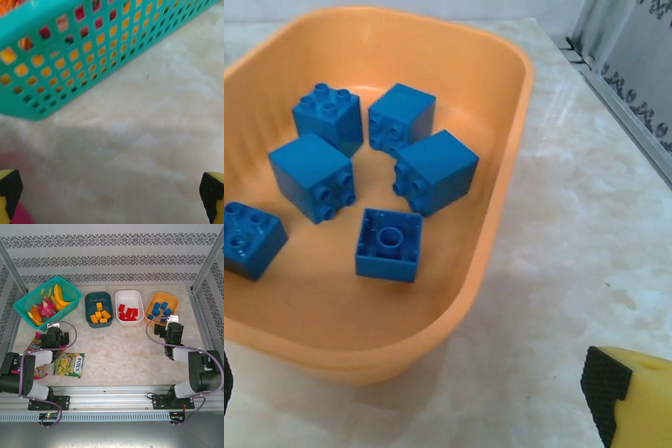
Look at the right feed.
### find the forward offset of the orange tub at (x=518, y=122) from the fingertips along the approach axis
5.0 inches.

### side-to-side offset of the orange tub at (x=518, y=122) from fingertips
2.3 inches to the right.

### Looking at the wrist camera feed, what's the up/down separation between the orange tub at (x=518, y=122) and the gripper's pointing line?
1.5 inches up.

